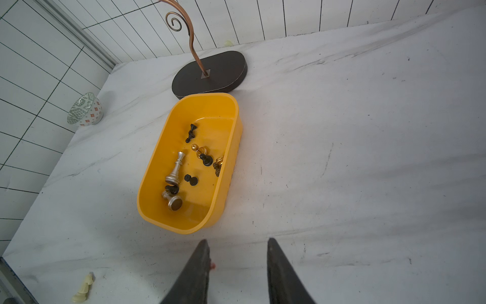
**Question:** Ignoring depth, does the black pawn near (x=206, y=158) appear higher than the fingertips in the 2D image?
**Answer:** Yes

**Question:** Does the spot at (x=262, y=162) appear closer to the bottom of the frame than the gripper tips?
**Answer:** No

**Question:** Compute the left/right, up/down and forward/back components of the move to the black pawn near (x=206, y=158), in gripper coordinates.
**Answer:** Left 6.3 centimetres; down 7.8 centimetres; forward 24.0 centimetres

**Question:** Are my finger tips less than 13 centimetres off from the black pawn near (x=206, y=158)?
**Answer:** No

